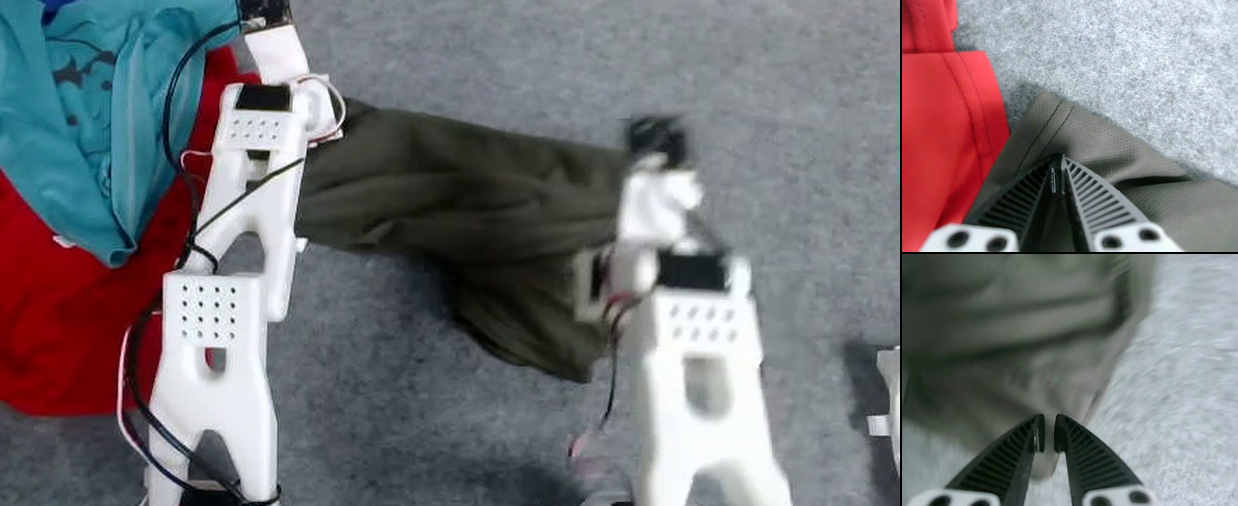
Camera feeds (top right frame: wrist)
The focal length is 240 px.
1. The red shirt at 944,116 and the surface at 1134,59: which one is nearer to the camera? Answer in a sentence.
In the comparison between the red shirt at 944,116 and the surface at 1134,59, the closer to the camera is the red shirt at 944,116.
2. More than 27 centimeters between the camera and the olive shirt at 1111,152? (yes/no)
No
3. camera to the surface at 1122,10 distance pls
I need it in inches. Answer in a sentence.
Measured from the camera, the surface at 1122,10 is 6.1 inches away.
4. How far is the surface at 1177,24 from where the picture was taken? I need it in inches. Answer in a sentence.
The camera sees the surface at 1177,24 at a depth of 6.3 inches.
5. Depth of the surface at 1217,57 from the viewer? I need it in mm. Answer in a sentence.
The distance between the lens and the surface at 1217,57 is 165 millimeters.
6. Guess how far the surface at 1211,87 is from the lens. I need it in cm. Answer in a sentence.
In camera coordinates, the surface at 1211,87 has a depth of 16.4 centimeters.
